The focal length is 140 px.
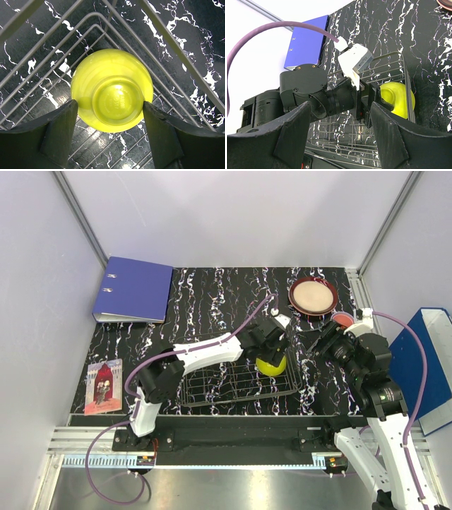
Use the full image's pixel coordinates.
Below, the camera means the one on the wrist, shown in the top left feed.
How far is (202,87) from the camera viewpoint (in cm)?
11.6

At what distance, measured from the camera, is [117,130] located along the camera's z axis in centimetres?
15.1

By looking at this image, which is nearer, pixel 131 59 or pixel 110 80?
pixel 110 80

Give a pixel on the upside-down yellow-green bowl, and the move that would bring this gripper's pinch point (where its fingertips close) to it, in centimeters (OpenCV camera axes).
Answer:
[111,70], offset (0.1, -3.4, -1.7)

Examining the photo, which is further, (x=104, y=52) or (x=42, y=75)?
(x=42, y=75)

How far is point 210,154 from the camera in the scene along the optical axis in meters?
0.053

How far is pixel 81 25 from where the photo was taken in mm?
197

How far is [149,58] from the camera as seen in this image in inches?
8.60

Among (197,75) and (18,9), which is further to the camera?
(18,9)

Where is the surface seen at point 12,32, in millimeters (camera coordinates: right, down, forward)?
(-68, -36, 92)

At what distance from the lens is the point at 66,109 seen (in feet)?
0.367

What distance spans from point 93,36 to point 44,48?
73 millimetres

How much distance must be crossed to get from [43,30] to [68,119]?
145mm

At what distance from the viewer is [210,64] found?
233 mm

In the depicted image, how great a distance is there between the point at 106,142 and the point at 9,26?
20.9cm

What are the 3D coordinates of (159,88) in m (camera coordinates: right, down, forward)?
(0.078, 0.005, 0.231)

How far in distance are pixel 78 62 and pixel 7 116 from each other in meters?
0.136

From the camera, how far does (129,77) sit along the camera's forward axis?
13.4 centimetres
